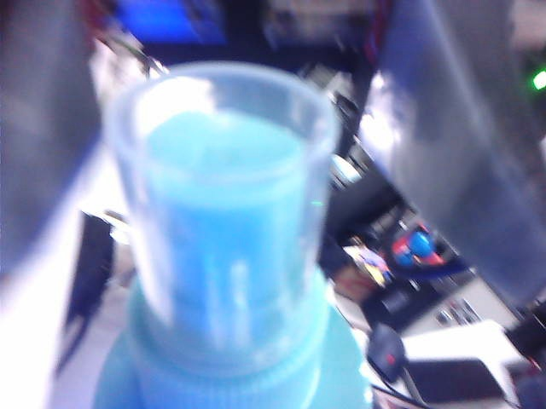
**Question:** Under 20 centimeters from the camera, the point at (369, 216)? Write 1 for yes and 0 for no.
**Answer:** 0

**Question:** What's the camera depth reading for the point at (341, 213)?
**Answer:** 36.4 centimeters

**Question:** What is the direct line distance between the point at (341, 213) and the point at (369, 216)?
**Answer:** 2.6 centimeters

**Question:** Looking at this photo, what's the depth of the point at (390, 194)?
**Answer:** 35.9 centimeters

